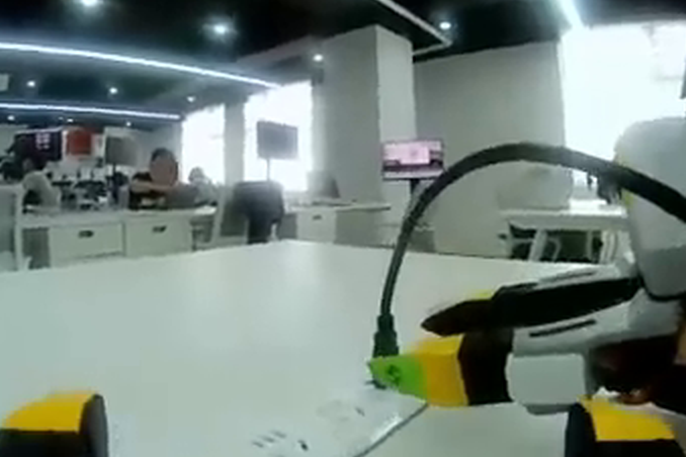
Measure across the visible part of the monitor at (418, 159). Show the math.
Physical span ≈ 57.6 cm
Opposite edges: (383, 159), (442, 159)
Span in pixels = 442 − 383 = 59 px
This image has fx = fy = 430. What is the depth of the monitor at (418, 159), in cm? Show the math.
Distance from the camera = focal length × physical span ÷ span in pixels = 430 × 57.6 ÷ 59 = 419.8 cm
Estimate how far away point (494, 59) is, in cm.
466.2
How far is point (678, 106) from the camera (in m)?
3.119
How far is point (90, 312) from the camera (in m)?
0.376
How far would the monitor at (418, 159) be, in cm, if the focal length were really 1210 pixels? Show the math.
Distance from the camera = focal length × physical span ÷ span in pixels = 1210 × 57.6 ÷ 59 = 1181.3 cm
